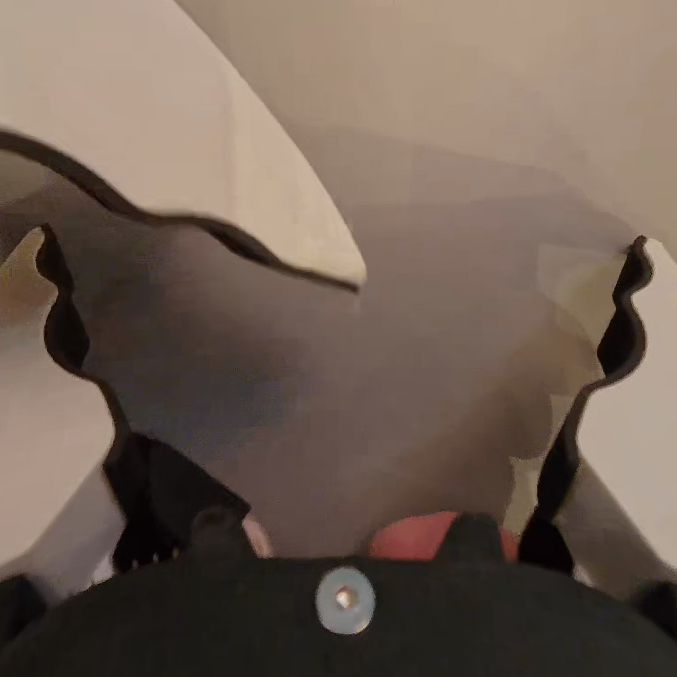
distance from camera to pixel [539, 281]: 13.7 cm
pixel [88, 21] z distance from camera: 4.9 cm
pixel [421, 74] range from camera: 13.3 cm
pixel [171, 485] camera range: 13.8 cm
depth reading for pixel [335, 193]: 13.6 cm
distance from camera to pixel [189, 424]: 14.0 cm
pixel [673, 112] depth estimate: 13.3 cm
